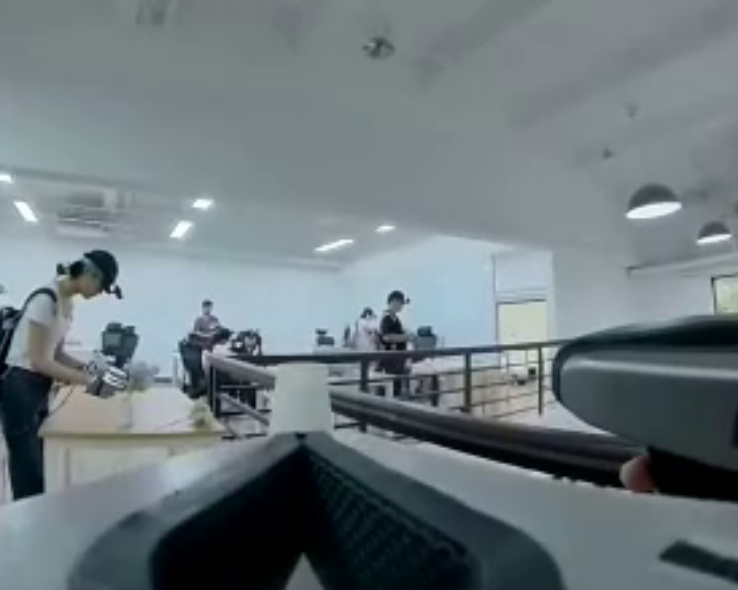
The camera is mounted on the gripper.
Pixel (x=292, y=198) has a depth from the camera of 10.2 feet.
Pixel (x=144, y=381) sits 5.4 feet from the camera.
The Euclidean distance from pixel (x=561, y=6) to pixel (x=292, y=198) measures 8.6 feet.
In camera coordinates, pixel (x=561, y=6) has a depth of 8.6 feet.
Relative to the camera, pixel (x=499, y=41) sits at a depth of 10.1 feet.
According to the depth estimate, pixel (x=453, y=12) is 9.0 feet from the camera.
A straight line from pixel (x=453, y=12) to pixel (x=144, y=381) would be 10.8 feet long.
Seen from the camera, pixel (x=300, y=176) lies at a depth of 10.3 feet.
